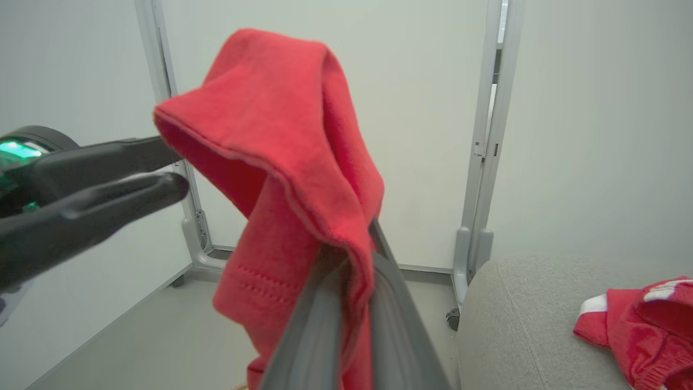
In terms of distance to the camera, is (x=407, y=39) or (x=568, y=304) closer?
(x=568, y=304)

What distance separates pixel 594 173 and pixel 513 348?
63.0 centimetres

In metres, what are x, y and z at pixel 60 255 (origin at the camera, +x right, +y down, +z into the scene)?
(-0.095, 0.020, 0.084)

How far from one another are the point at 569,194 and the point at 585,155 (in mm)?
112

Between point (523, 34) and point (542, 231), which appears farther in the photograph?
point (542, 231)

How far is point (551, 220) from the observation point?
0.77 metres

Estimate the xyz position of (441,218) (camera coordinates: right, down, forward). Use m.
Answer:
(0.299, 0.075, 0.845)

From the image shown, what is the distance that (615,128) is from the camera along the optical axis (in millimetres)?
658

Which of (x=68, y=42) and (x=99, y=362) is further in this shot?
(x=99, y=362)

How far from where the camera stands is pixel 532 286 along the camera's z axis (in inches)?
16.07

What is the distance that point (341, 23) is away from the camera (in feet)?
2.39

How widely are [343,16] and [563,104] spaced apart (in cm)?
61.7

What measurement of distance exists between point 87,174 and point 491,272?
56.1 centimetres

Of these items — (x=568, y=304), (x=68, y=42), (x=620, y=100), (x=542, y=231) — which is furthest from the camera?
(x=542, y=231)

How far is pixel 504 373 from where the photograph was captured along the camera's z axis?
0.33 meters

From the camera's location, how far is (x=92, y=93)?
0.62 metres

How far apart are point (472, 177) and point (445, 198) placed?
0.10 meters

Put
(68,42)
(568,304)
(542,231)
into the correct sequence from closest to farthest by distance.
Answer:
(568,304) < (68,42) < (542,231)

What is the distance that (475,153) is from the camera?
0.76 meters

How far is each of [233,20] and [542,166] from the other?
3.204 feet

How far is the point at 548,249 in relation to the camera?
792 mm

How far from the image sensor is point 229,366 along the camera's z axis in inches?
26.38

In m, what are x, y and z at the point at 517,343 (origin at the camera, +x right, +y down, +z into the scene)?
(0.221, 0.192, 0.341)
